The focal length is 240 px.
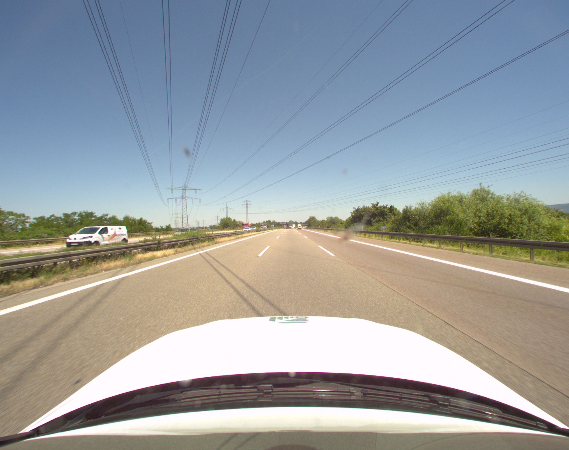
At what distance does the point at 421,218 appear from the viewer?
85.2 feet

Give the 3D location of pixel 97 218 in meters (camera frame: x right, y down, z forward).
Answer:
(-30.02, -0.97, 39.34)

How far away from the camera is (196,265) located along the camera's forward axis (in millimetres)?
9945

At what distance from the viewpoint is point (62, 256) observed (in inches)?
331

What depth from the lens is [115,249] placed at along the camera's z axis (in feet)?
36.1

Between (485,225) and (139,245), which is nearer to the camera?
(139,245)

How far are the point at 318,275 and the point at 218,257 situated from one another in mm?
6640

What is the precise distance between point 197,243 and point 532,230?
2668cm

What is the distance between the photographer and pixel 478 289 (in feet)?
18.3

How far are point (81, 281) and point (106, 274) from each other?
1193 millimetres

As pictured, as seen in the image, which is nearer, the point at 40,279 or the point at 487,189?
the point at 40,279

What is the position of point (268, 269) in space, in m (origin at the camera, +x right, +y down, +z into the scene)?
(-0.59, 1.56, 8.65)

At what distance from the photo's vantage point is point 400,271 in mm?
7826

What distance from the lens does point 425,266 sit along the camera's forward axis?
865 cm

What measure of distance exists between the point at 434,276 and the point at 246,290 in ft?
17.5

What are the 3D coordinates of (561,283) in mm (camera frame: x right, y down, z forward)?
(6751, 1412, 5930)

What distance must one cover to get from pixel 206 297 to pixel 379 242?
1795 cm

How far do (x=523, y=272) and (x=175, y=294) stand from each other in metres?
9.87

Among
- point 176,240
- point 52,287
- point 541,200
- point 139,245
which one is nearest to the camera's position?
point 52,287

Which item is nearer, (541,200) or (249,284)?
(249,284)

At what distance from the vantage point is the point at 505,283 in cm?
618

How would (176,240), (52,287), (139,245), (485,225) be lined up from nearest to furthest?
(52,287) → (139,245) → (176,240) → (485,225)

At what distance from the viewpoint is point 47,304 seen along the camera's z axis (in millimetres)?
5100
